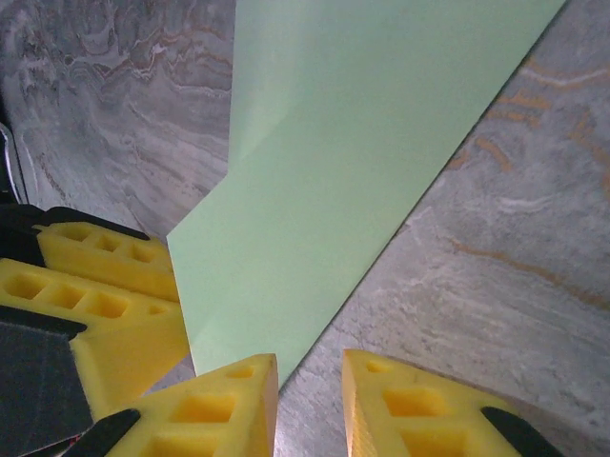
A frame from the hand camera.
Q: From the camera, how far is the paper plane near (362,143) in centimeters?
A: The paper plane near (362,143) appears at a camera distance of 9.0 cm.
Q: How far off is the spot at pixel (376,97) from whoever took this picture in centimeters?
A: In this image, the depth of the spot at pixel (376,97) is roughly 8.5 cm.
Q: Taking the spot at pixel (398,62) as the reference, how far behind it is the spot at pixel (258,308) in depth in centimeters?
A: Subtracting the depth of the spot at pixel (398,62) from that of the spot at pixel (258,308) gives 4.9 cm.
